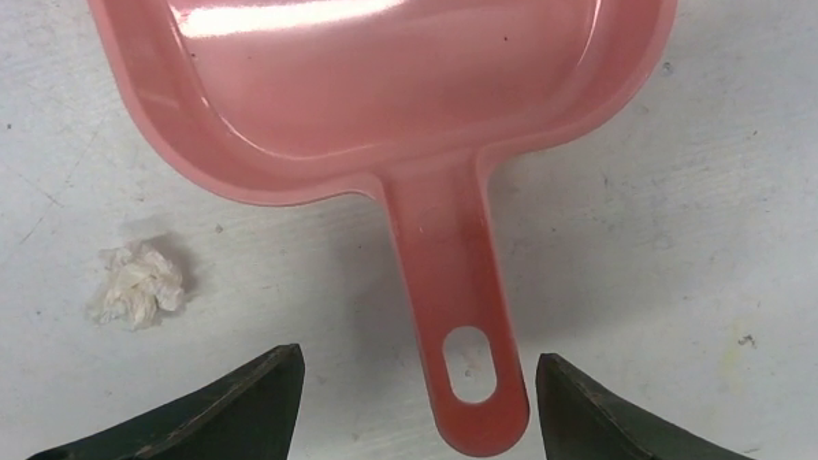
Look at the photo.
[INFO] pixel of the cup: Not visible
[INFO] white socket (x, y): Not in view
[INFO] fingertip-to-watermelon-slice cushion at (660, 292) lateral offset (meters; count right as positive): Not in this picture
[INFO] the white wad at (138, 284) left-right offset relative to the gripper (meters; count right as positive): -0.09
